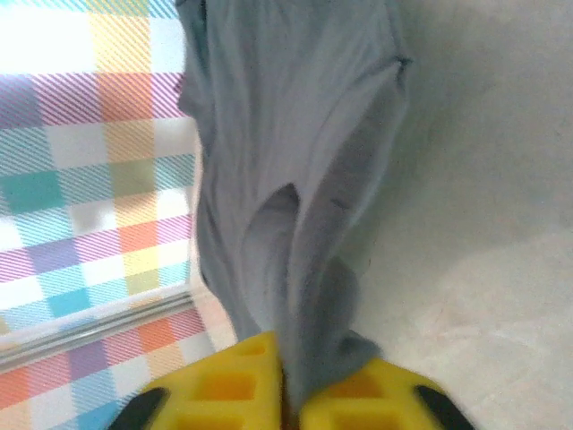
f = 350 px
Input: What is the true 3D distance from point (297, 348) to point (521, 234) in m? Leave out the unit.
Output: 0.208
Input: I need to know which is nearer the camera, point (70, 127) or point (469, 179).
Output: point (469, 179)
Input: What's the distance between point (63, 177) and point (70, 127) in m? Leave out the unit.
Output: 0.103
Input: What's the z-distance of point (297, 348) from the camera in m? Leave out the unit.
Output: 0.077
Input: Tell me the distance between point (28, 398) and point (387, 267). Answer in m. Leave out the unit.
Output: 0.913
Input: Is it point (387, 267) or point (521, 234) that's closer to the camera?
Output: point (521, 234)
